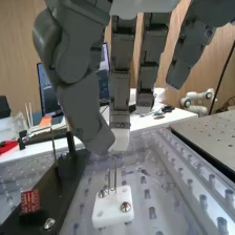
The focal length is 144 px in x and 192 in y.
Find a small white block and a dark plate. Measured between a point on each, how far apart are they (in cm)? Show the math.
Small white block: pixel (112, 209), depth ≈ 13.7 cm
Dark plate: pixel (65, 184), depth ≈ 19.8 cm
Offset in the image plane ≈ 6.8 cm
Depth offset = 19.8 - 13.7 = 6.1 cm
Straight-line distance = sqrt(offset in the image plane^2 + depth offset^2) = sqrt(6.8^2 + 6.1^2) = 9.1 cm
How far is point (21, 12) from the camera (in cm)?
256.0
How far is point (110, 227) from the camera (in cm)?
12.9
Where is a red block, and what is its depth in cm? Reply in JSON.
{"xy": [29, 200], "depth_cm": 15.0}
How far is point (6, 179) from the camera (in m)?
0.275
